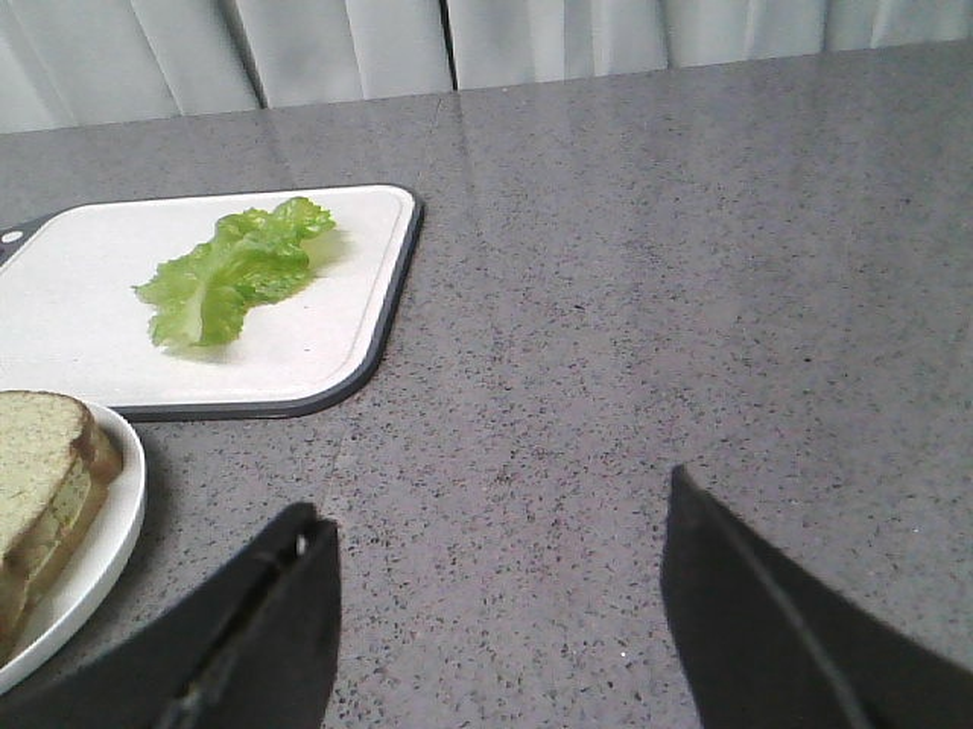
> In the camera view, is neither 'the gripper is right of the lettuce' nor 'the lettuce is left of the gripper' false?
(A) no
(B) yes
B
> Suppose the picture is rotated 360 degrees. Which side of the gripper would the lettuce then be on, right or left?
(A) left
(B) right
A
